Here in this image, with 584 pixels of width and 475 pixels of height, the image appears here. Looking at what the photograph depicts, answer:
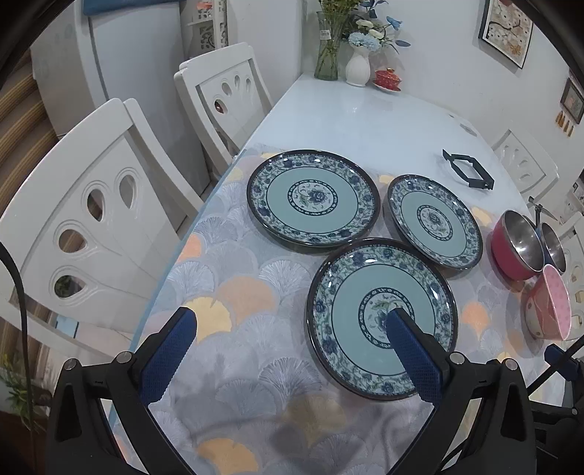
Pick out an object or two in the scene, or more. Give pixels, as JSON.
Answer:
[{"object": "blue bowl", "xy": [554, 245]}, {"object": "red bowl", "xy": [515, 245]}]

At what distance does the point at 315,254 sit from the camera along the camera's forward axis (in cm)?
25.1

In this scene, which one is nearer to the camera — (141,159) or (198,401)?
(198,401)

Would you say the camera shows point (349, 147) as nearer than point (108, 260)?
No

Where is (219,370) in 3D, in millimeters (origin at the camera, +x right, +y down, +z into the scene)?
(-67, 122, 174)

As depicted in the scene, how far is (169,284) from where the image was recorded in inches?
8.47

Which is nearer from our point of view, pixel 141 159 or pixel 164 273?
pixel 164 273

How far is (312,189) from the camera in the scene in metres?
0.308

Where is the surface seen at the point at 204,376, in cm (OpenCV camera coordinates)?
(-8.1, 12.8, 16.9)

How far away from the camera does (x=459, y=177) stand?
391mm

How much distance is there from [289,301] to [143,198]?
28.3 centimetres

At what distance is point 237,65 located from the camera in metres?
0.469

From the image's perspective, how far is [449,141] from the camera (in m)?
0.498

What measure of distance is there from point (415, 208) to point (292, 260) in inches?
7.87

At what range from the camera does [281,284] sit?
0.748 feet

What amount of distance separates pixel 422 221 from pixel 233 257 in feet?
0.846

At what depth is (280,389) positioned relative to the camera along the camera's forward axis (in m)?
0.168

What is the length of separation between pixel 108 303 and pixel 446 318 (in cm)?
44.8
